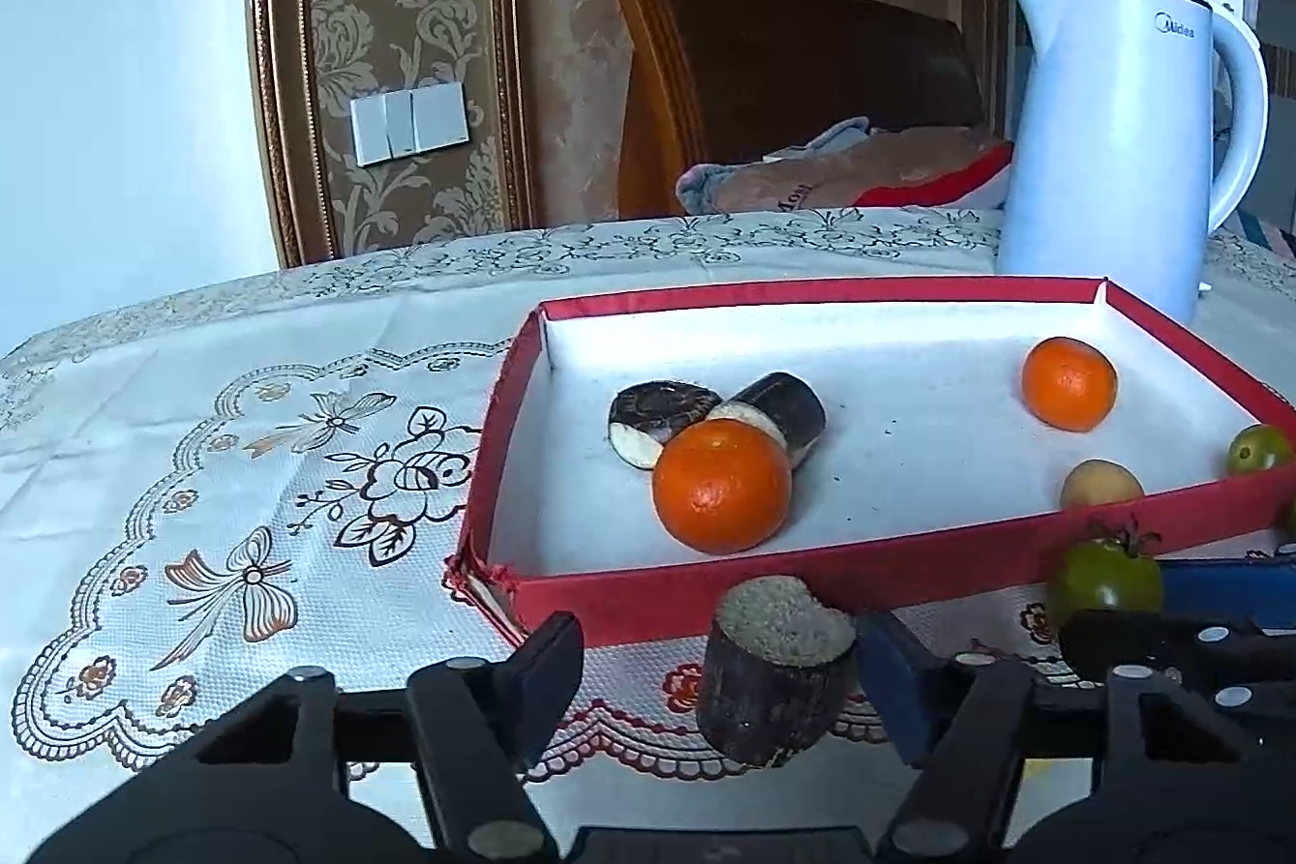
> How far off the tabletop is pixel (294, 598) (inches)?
about 0.0 in
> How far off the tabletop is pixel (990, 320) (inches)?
about 0.6 in
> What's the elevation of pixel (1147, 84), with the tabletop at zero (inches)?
about 6.1 in
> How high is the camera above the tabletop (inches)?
about 5.9 in
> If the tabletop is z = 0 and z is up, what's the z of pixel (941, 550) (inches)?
about 1.0 in
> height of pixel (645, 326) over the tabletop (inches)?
about 0.8 in
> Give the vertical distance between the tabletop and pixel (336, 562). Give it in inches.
about 0.0 in
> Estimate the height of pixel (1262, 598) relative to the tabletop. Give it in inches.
about 1.5 in
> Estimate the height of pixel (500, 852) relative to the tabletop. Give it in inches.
about 3.4 in
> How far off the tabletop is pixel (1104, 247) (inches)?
about 1.9 in
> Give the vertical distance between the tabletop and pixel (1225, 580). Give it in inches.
about 1.5 in
